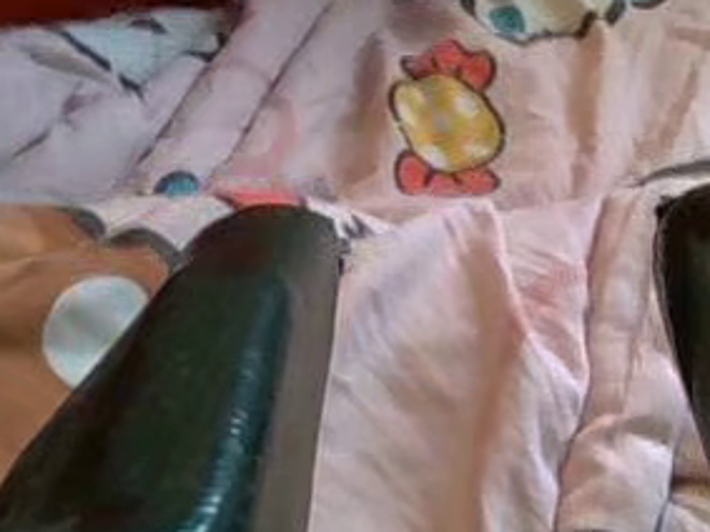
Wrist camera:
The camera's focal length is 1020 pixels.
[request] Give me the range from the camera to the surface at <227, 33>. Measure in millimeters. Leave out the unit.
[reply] 599
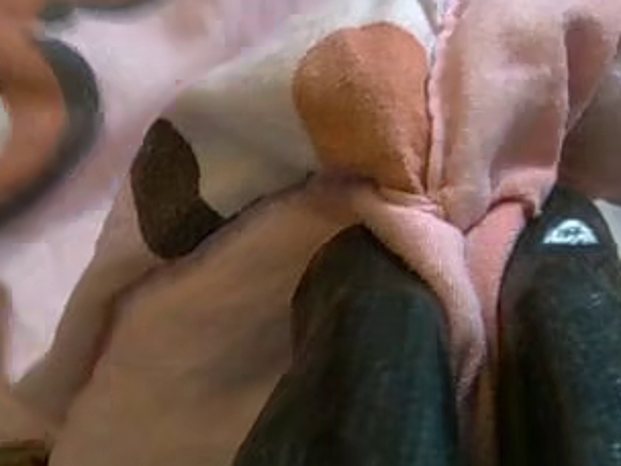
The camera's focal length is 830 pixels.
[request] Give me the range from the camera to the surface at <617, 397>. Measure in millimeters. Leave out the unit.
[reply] 58
